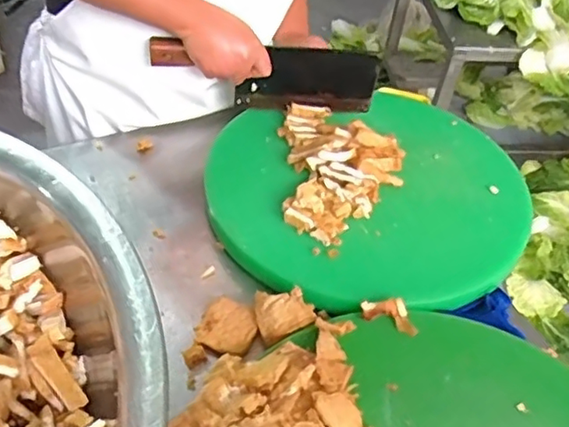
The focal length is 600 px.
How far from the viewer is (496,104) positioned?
2.525 m

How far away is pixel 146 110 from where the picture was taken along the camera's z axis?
0.853m

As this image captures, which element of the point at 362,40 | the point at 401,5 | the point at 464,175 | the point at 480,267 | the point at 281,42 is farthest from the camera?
the point at 362,40

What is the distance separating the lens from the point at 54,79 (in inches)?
34.47

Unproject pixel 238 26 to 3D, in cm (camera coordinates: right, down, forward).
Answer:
(-5.7, -23.4, 75.7)

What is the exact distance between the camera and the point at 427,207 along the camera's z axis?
2.434ft

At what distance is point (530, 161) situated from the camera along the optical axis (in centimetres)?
209.7

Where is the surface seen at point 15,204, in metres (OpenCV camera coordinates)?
(-0.252, -0.008, 0.567)

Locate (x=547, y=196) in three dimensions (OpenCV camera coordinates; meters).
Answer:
(0.857, -0.055, 1.971)

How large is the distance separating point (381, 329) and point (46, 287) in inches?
12.66

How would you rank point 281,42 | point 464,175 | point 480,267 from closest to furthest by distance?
point 480,267 < point 464,175 < point 281,42

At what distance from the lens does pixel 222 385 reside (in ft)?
1.757

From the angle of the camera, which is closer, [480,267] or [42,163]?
[42,163]

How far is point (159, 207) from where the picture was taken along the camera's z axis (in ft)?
2.482

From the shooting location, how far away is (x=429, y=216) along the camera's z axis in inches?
28.89

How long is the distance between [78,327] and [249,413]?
17.3 cm

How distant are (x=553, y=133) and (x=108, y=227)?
7.655 ft

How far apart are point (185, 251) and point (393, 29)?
1.920 metres

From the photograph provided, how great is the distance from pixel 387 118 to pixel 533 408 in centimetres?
44.9

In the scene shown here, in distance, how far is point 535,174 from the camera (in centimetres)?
206.9

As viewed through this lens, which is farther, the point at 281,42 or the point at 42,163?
the point at 281,42

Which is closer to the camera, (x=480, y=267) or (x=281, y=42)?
(x=480, y=267)

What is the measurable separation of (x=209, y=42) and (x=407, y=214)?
12.48 inches
